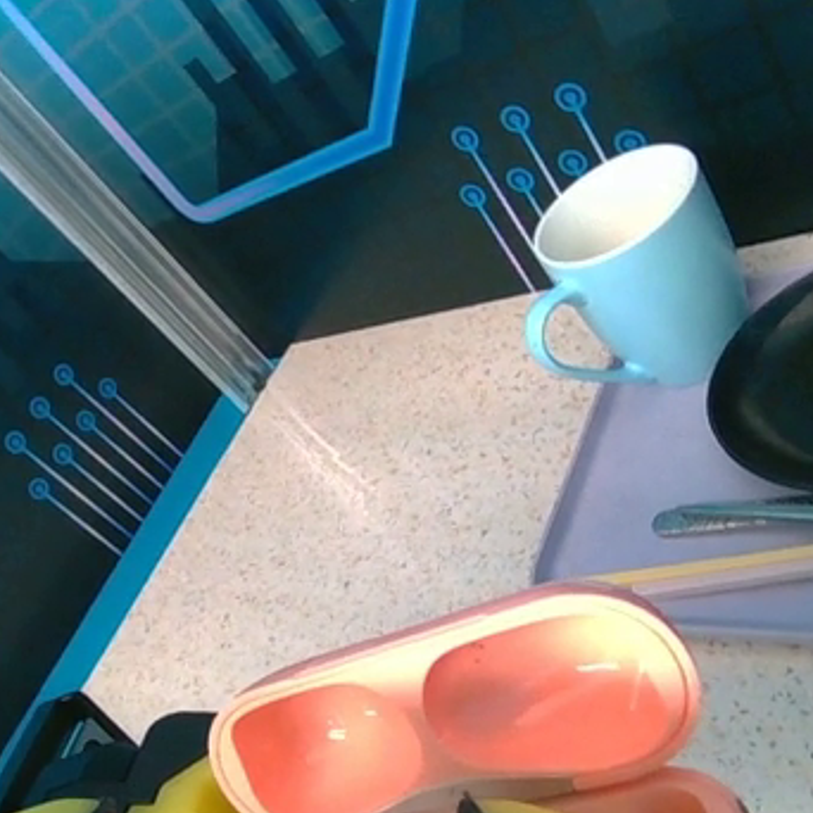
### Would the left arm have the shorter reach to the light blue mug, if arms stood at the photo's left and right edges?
No.

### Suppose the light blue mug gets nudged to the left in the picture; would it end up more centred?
Yes.

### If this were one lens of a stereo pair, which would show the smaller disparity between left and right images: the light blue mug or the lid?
The light blue mug.

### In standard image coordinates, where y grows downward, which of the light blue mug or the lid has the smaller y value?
The light blue mug.

